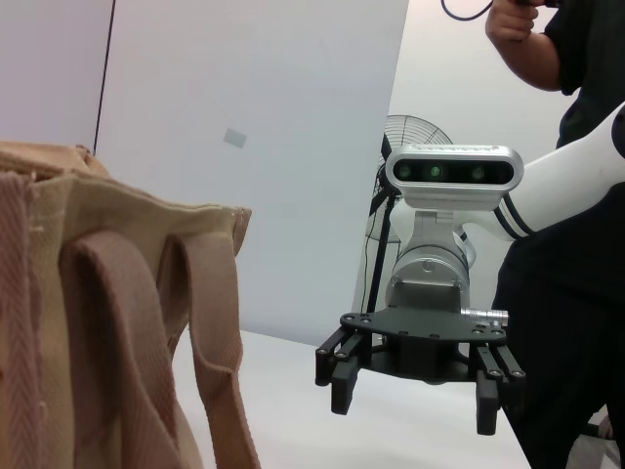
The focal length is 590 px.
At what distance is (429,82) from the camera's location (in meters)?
2.26

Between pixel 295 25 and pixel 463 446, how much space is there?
22.61 inches

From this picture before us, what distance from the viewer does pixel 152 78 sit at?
0.85m

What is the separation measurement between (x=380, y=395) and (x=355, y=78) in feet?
1.39

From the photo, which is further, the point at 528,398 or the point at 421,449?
the point at 528,398

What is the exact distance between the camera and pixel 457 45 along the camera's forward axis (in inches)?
87.98

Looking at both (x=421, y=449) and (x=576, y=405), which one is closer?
(x=421, y=449)

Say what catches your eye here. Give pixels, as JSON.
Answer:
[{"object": "floor fan", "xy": [416, 136]}]

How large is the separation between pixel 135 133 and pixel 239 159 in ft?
0.51

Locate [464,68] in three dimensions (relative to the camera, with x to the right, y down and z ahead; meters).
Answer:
(0.593, -0.631, 2.246)

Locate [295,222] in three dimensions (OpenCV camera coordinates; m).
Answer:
(-0.015, -0.022, 0.861)

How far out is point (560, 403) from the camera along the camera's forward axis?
97.9 cm

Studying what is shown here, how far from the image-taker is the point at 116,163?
87.1 cm

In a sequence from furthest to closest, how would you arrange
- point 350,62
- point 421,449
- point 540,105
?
point 540,105 → point 350,62 → point 421,449

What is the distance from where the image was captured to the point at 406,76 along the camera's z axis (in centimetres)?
226.5

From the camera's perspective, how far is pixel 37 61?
0.71 metres

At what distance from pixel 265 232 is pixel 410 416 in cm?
33.7

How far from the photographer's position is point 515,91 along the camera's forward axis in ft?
7.37
